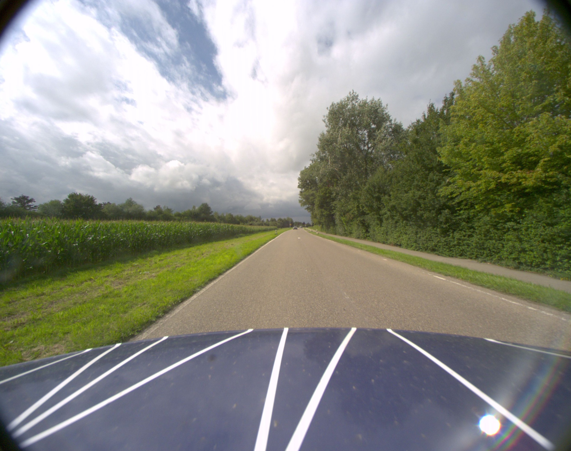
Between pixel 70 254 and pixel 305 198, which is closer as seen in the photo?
pixel 70 254

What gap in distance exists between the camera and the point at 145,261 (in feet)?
33.2

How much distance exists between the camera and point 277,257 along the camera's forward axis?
34.4ft

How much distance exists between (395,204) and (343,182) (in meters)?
17.2

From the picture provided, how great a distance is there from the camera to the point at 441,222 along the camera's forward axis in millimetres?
12091

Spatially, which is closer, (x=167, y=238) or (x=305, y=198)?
(x=167, y=238)

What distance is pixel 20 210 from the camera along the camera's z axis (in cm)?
5061

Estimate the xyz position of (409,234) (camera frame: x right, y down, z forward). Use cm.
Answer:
(999, 57, 1626)

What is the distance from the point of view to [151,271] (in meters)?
7.86

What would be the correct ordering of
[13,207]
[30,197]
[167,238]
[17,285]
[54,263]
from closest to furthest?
[17,285] < [54,263] < [167,238] < [13,207] < [30,197]

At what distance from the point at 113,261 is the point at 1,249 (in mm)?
4221

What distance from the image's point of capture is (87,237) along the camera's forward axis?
29.0 feet

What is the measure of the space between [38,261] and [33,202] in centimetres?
8639

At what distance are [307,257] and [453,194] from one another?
958 centimetres

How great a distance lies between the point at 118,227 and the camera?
10.5m

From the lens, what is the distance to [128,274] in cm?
759

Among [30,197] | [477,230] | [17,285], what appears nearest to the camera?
[17,285]

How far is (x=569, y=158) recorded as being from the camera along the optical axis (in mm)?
6830

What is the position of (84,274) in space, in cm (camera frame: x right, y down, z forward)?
(-765, 179, 759)

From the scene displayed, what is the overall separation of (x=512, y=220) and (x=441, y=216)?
3541mm

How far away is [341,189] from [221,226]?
18.8 metres

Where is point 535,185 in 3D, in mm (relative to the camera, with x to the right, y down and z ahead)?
(9097, -1545, 7328)

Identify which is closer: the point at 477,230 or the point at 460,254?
the point at 477,230
